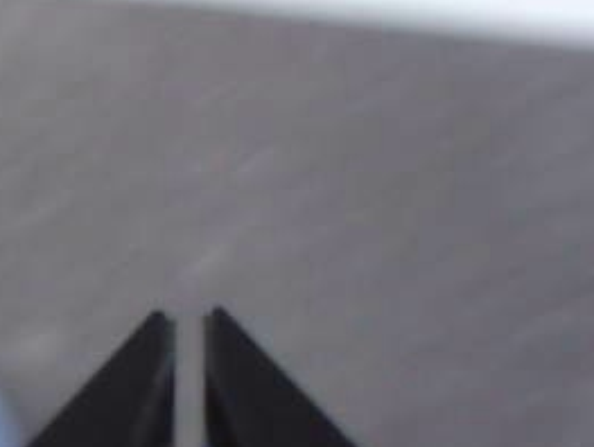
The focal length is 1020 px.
Camera-to-spot at pixel (55, 299) range?
=> Relative to the camera, the spot at pixel (55, 299) sits at a depth of 43.7 cm.
Looking at this photo, what's the depth of the spot at pixel (579, 387)?
=> The estimated depth of the spot at pixel (579, 387) from the camera is 43.8 cm.
Of the spot at pixel (297, 64) and the spot at pixel (423, 296), which lies nearer to the camera?
=> Checking the spot at pixel (297, 64) against the spot at pixel (423, 296), the one with less depth is the spot at pixel (423, 296).
Depth check: which is nearer the camera, the spot at pixel (554, 82) or the spot at pixel (308, 256)?
=> Between the spot at pixel (554, 82) and the spot at pixel (308, 256), the one more in the foreground is the spot at pixel (308, 256).
